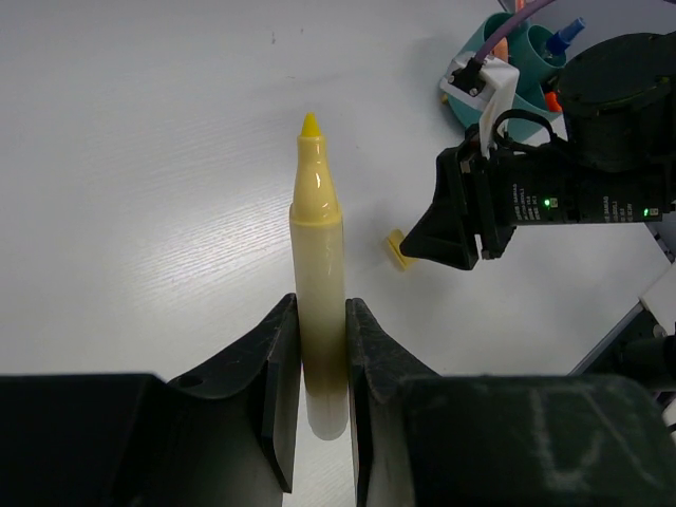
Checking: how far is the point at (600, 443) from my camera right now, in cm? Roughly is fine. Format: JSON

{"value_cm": 3}

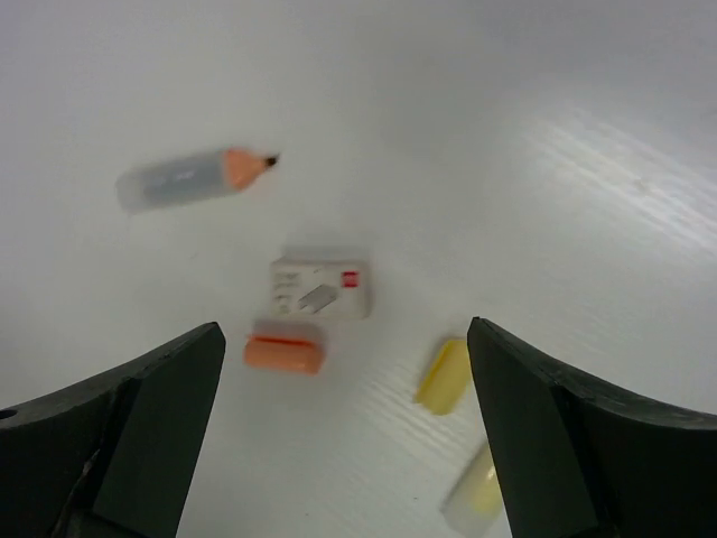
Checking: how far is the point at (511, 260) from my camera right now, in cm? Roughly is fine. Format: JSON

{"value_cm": 22}

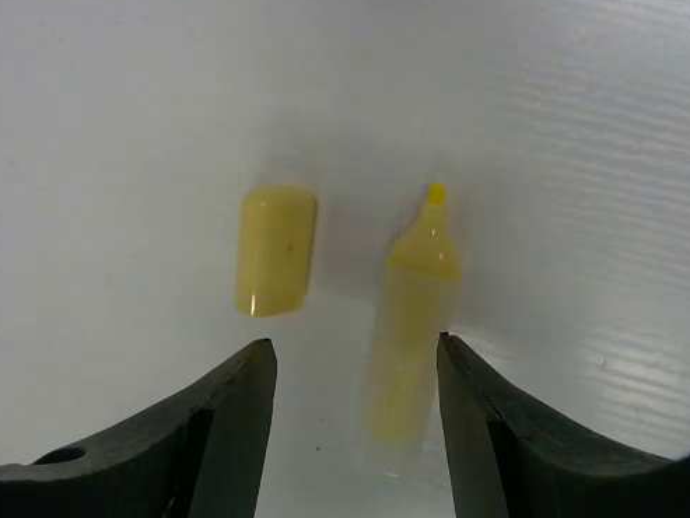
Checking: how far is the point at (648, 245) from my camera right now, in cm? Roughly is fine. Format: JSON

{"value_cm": 15}

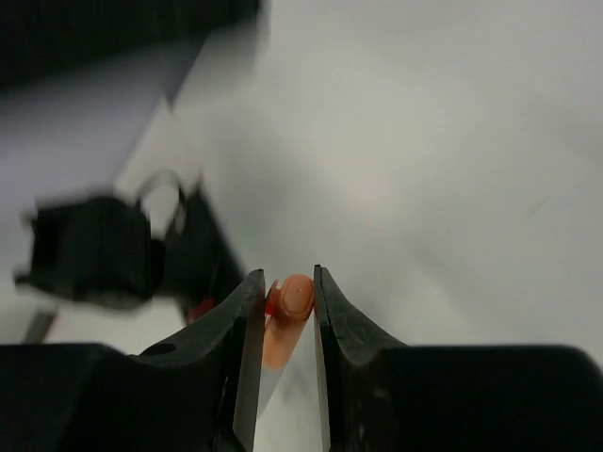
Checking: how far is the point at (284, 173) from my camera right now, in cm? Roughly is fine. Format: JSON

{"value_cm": 33}

